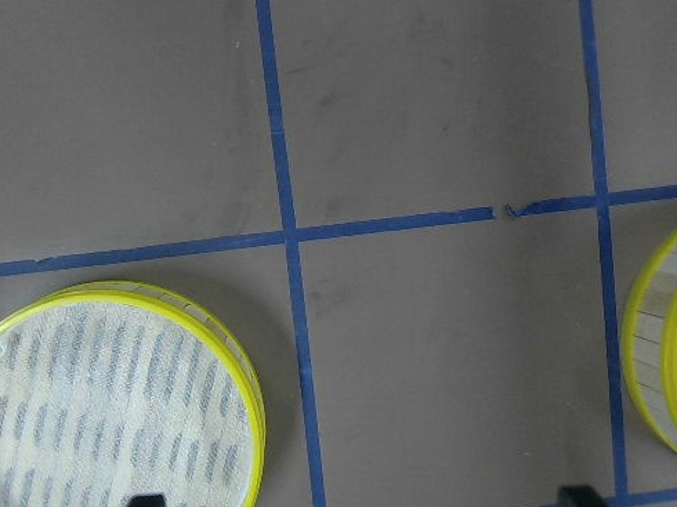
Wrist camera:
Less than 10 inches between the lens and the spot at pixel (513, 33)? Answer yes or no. no
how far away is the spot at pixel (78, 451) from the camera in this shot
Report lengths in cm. 44.8
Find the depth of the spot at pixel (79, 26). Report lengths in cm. 45.8
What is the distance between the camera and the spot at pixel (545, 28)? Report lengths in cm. 48.1
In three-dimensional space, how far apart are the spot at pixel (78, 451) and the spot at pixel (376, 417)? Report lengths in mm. 221
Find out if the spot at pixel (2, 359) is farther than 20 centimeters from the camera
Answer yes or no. yes
